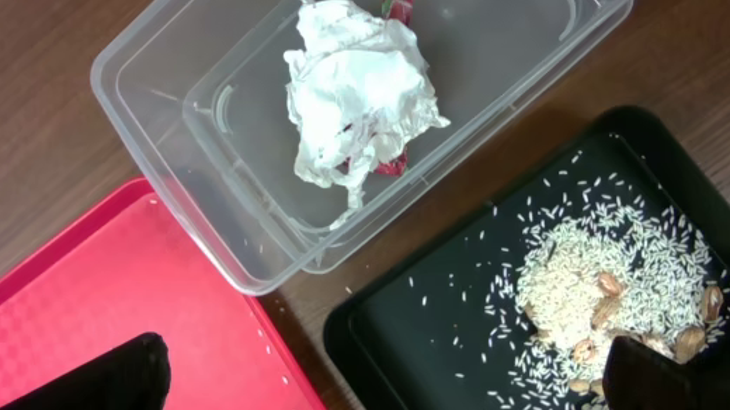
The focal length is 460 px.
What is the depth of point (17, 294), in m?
0.401
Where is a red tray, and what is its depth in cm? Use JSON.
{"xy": [120, 281], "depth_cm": 38.6}
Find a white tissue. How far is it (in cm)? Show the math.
Location: (360, 87)
Edges: (294, 122), (426, 70)
Size in the image = √((426 − 294)² + (122 − 70)²) = 142 px
Physical size ≈ 10.0 cm
Depth = focal length × physical size ÷ size in the image = 460 × 10.0 ÷ 142 = 32.4 cm
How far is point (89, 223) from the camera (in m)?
0.384
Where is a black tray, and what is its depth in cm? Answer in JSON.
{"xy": [395, 354], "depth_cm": 35.0}
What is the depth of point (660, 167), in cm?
31.7
